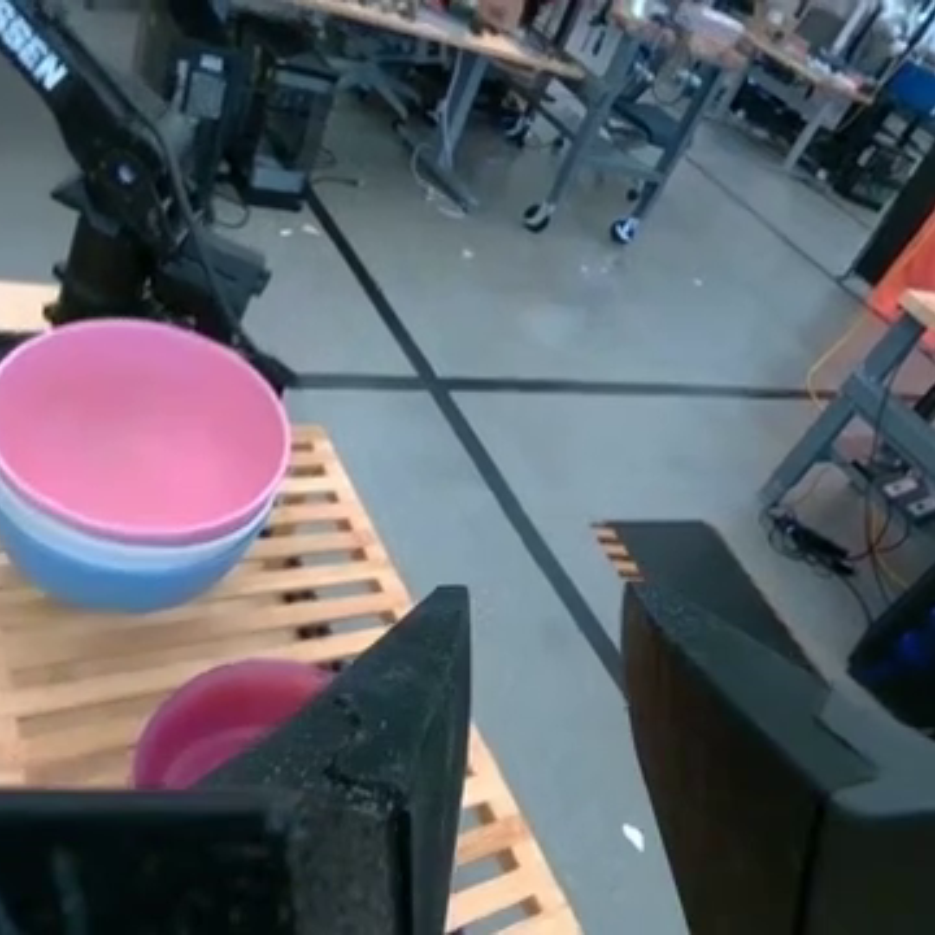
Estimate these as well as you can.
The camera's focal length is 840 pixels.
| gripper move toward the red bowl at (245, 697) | left: 11 cm, down: 18 cm and forward: 24 cm |
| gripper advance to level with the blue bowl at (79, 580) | 26 cm |
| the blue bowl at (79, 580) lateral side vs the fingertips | left |
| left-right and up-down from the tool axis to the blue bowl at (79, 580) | left: 19 cm and down: 13 cm |
